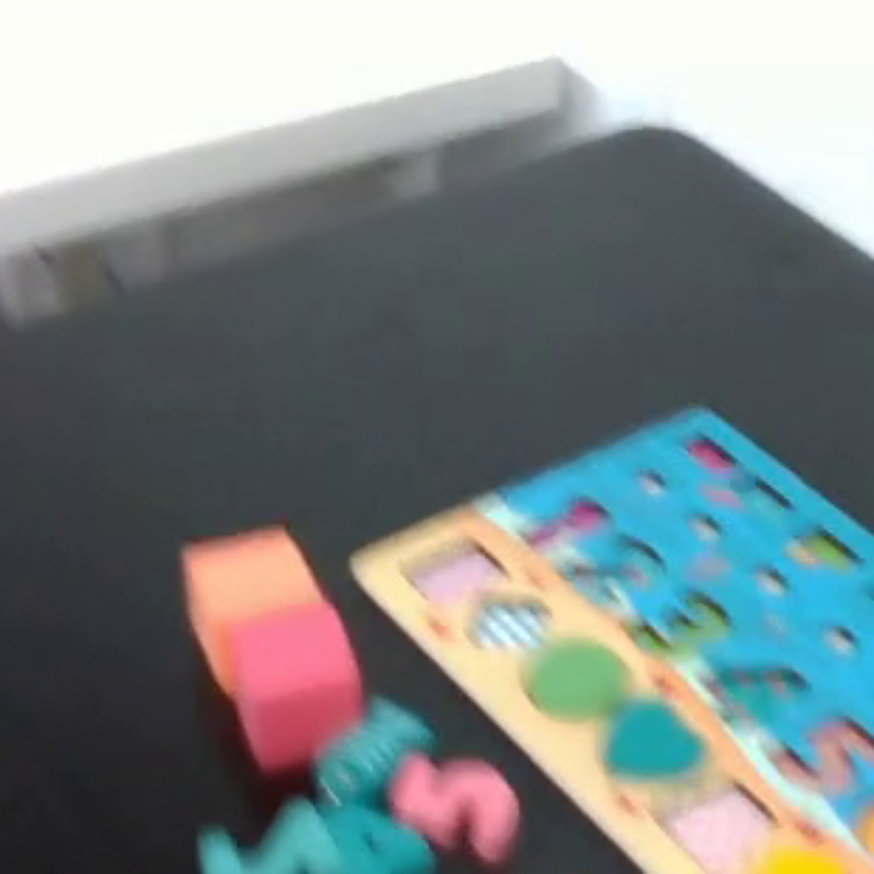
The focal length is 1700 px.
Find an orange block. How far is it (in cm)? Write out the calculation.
Pixel: (252, 573)
Opposite edges: (192, 625), (312, 576)
Size in the image = √((312 − 192)² + (625 − 576)²) = 130 px
Actual size ≈ 4.2 cm
Depth = focal length × actual size ÷ size in the image = 1700 × 4.2 ÷ 130 = 54.9 cm
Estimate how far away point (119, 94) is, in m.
0.786
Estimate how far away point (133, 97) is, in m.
0.786
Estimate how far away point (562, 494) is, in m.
0.644
